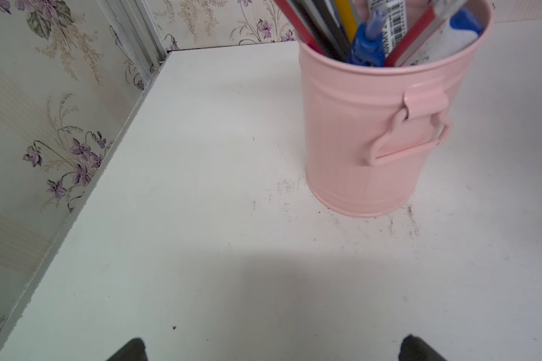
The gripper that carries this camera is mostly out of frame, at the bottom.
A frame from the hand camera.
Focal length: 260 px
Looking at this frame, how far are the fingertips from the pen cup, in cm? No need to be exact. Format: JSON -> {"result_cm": 10}
